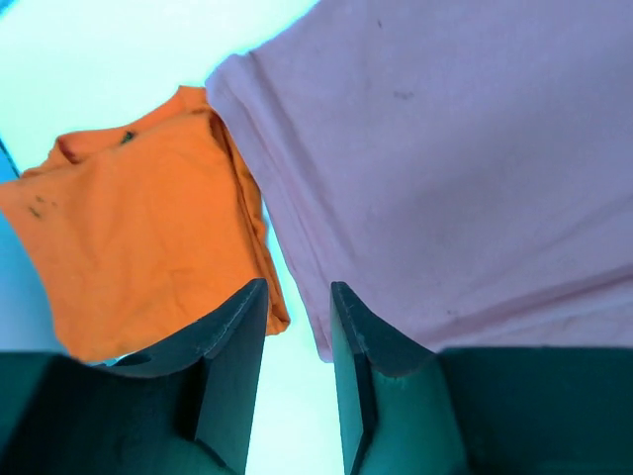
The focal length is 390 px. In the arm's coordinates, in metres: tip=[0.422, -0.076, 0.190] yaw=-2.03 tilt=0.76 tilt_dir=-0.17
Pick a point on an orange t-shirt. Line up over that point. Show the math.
Orange t-shirt: at (136, 222)
Where the gripper would land: (361, 232)
Error right in the image: about -0.202 m
Error up in the image: about 0.003 m
Image right, in the arm's axes = (cos(yaw), sin(yaw)) = (cos(-2.03), sin(-2.03)) = (-0.443, -0.896)
Image up, in the arm's axes = (-sin(yaw), cos(yaw)) = (0.896, -0.443)
Move = error right * image right + error up * image up = -0.202 * (-0.443, -0.896) + 0.003 * (0.896, -0.443) = (0.092, 0.180) m
New position = tip + move = (0.422, -0.076) + (0.092, 0.180) = (0.514, 0.104) m
Length of the move = sqrt(0.092^2 + 0.180^2) = 0.202 m
Lined up to begin with (within 0.02 m)? 0.202 >= 0.02, so no
